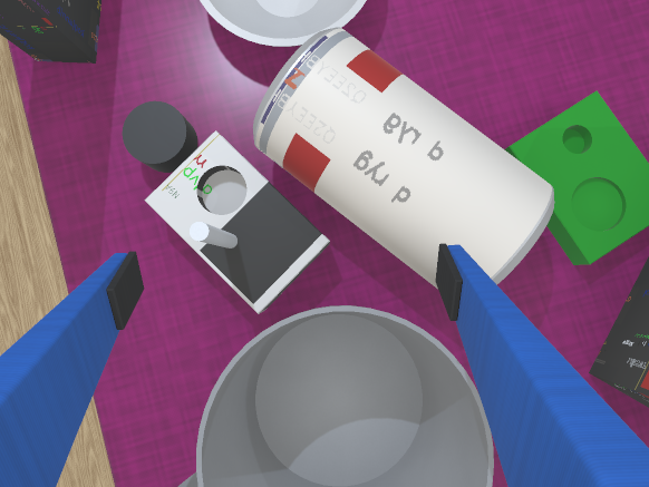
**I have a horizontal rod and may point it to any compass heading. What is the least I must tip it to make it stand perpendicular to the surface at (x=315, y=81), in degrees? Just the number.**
87

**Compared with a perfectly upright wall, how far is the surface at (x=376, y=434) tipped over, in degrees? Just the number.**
90

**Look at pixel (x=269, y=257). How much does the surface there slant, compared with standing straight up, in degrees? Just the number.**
90

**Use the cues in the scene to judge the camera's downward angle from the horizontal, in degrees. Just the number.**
87

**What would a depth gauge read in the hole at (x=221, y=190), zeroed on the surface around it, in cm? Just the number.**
1

